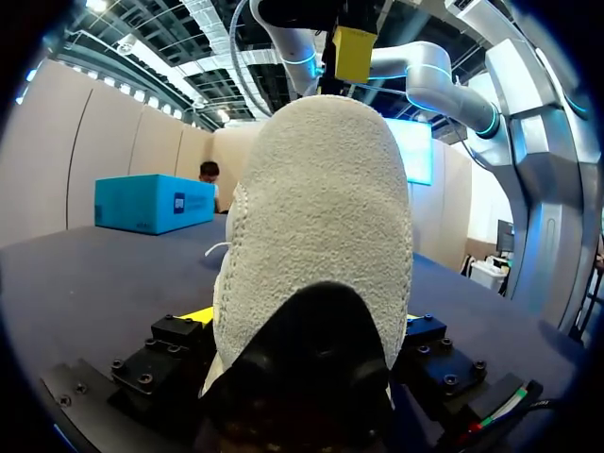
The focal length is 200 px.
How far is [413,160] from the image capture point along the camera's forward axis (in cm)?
161.5

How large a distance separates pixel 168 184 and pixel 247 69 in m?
3.84

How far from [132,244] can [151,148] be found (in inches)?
84.90

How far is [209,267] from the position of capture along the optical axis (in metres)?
0.25

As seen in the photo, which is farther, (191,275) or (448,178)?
(448,178)

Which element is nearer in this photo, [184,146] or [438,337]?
[438,337]

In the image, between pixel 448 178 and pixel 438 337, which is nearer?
pixel 438 337

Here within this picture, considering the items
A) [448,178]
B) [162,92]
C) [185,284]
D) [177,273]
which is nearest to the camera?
[185,284]

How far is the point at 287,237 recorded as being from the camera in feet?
0.18

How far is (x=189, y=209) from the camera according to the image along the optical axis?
52.7 cm

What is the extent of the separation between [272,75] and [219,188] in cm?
300.4

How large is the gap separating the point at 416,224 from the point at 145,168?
10.452ft

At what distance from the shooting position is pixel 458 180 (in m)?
2.11

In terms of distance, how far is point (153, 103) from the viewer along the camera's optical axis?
323.7 centimetres

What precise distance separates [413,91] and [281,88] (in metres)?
4.87

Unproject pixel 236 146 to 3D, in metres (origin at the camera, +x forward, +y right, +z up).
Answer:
(2.431, -0.858, 1.142)

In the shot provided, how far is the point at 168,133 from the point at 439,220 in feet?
11.72

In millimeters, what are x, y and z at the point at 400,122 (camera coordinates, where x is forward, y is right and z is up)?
(1609, 1015, 1100)

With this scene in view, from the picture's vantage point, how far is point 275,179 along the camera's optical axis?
0.06 metres

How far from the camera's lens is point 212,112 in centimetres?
465.7

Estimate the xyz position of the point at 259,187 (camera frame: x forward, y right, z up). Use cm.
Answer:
(6.0, -1.3, 1.4)

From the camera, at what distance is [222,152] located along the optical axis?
97.23 inches

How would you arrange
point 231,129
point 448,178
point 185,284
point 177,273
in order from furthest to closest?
point 231,129
point 448,178
point 177,273
point 185,284
